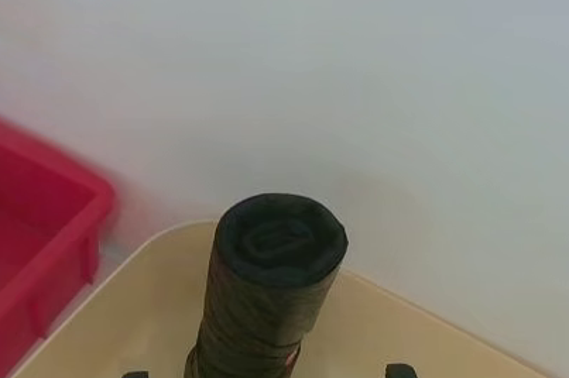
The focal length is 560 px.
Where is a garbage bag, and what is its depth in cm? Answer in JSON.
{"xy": [261, 313], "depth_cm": 20.5}
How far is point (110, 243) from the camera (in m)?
0.373
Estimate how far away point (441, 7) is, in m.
0.185
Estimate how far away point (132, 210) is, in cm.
34.5
